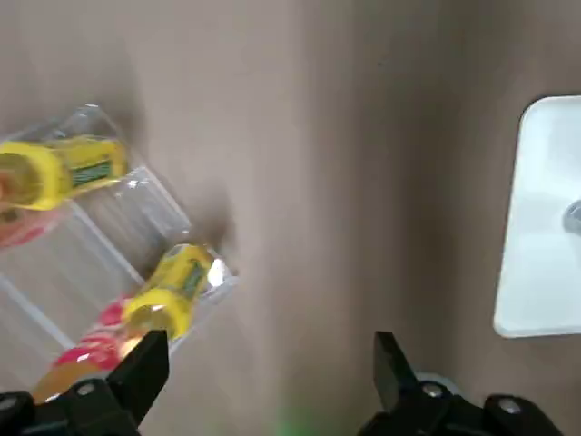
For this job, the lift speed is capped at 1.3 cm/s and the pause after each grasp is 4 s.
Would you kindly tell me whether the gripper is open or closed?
Open
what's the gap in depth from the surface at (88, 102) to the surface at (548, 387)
164 millimetres
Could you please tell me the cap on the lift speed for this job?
1.3 cm/s
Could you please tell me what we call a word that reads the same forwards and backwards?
A palindrome
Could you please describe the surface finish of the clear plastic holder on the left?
Transparent and shiny
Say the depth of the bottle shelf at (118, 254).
527 millimetres
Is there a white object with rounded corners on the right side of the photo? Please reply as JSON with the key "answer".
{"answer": "yes"}
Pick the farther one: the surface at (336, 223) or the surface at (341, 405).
the surface at (341, 405)
